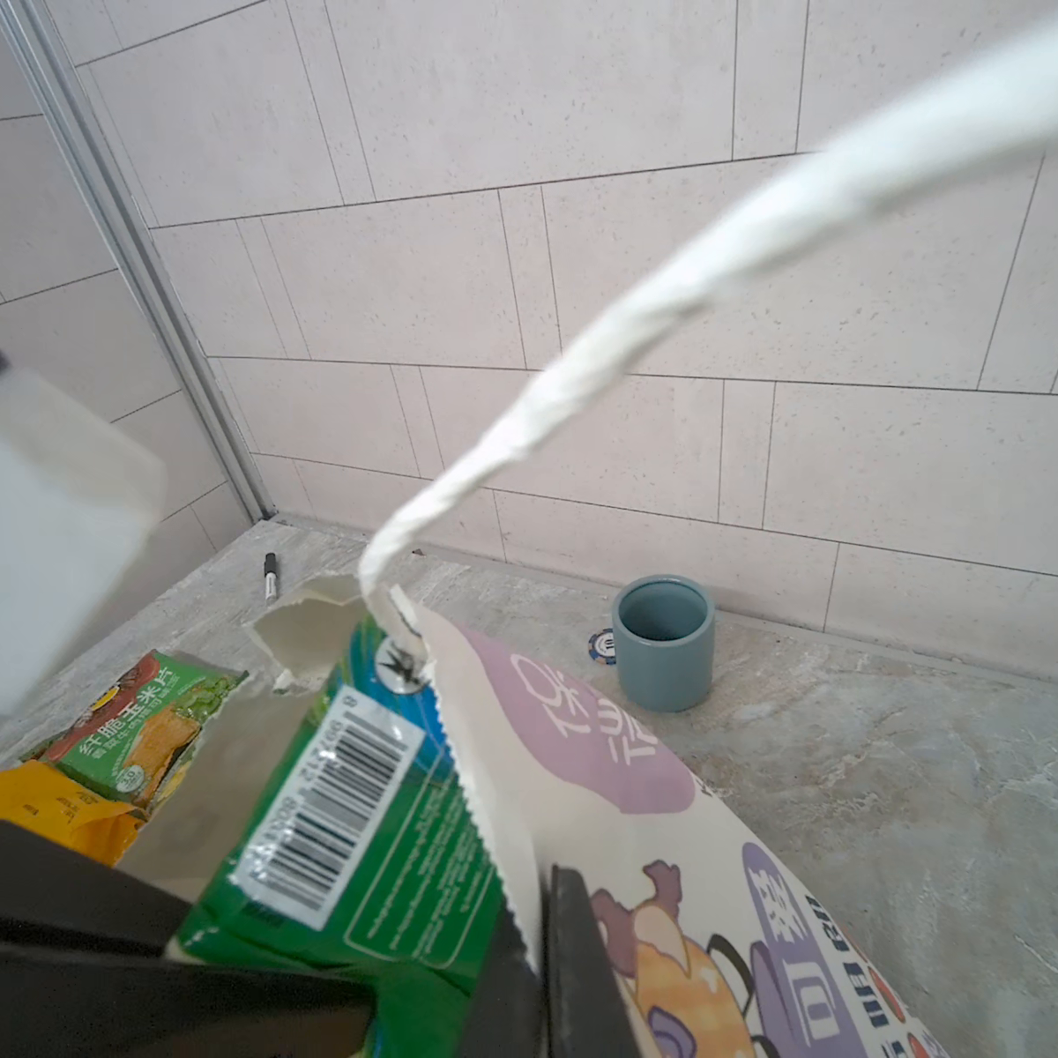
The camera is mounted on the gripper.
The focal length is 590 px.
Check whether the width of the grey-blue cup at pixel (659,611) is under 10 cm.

yes

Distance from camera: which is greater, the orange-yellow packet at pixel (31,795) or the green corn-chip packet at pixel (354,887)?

the orange-yellow packet

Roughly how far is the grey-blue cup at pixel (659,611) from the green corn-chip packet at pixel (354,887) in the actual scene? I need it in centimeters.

39.0 cm

